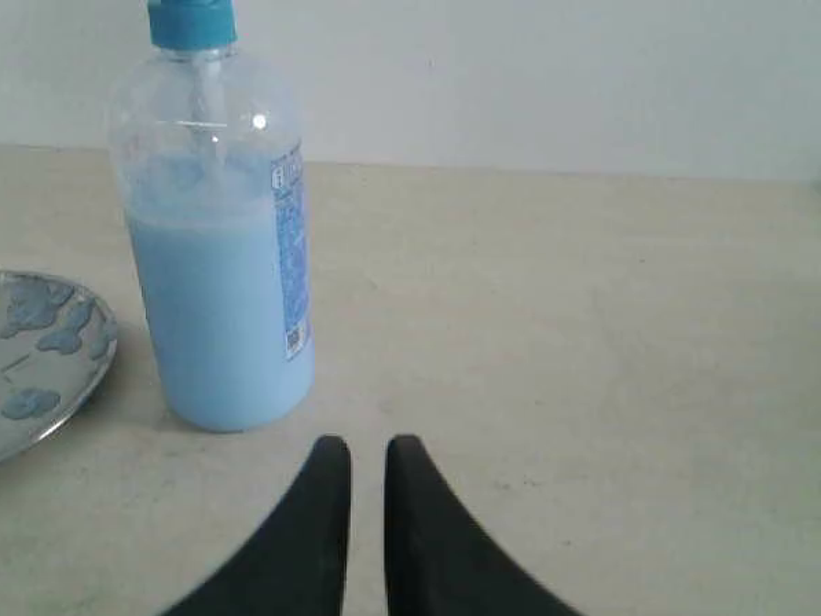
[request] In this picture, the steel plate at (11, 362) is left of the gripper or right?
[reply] Pretty sure it's left.
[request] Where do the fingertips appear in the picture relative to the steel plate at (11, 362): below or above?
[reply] In the picture, the fingertips are below the steel plate at (11, 362).
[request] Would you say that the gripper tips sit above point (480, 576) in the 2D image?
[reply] Yep.
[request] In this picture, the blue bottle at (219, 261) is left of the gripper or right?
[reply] Pretty sure it's left.
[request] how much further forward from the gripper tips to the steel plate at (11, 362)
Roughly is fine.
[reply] Around 27 cm forward.
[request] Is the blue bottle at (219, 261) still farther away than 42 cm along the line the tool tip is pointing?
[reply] nope
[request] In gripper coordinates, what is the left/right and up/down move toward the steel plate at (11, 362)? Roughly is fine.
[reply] Shift 22 cm left and 10 cm down.
